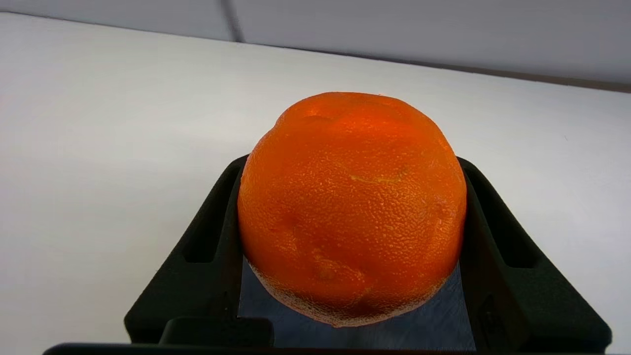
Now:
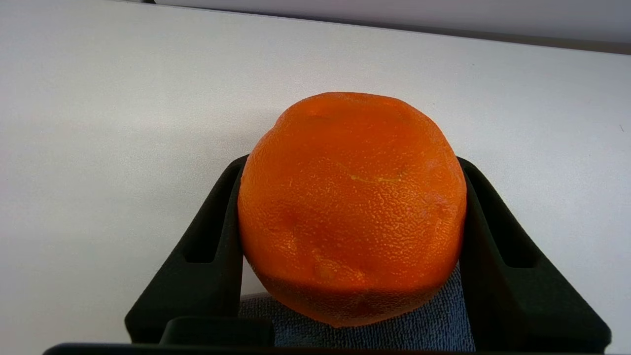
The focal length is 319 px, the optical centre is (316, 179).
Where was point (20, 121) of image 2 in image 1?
[145, 122]
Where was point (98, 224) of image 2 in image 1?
[188, 192]
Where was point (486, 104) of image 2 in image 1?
[461, 122]
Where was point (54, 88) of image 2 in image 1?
[167, 102]
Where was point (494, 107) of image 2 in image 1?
[467, 124]
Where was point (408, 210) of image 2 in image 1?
moved
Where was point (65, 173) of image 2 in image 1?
[169, 157]
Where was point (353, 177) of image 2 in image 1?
moved
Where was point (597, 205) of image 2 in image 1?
[548, 200]
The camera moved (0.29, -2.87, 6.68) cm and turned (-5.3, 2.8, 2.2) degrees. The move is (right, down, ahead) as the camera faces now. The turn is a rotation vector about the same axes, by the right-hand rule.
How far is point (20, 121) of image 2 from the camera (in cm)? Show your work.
Match in image 1: (145, 122)
Lens distortion: small
Without the rotation = (145, 122) rotated by (5.3, -2.8, -2.2) degrees = (118, 96)
Shift in x = 118 - 20 = 98 px
Pixels from centre = 118 - 316 = -198 px
Depth = (focal length · move right - pixels from centre · move ahead) / shift = (319 · 0.29 - (-198) · 6.68) / 98 = (92.51 - (-1322.64)) / 98 = 1415.15 / 98 = 14.4 cm
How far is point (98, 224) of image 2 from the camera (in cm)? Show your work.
Match in image 1: (188, 192)
Lens distortion: small
Without the rotation = (188, 192) rotated by (5.3, -2.8, -2.2) degrees = (170, 168)
Shift in x = 170 - 98 = 72 px
Pixels from centre = 170 - 316 = -146 px
Depth = (focal length · move right - pixels from centre · move ahead) / shift = (319 · 0.29 - (-146) · 6.68) / 72 = (92.51 - (-975.28)) / 72 = 1067.79 / 72 = 14.8 cm
